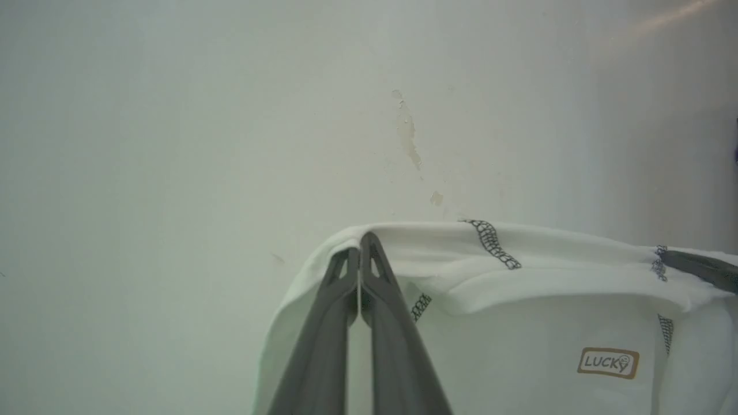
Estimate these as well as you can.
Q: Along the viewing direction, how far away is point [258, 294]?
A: 24.2 cm
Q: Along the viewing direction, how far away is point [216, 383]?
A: 22.7 cm
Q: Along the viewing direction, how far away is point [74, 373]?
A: 19.8 cm
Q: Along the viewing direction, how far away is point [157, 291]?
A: 21.8 cm
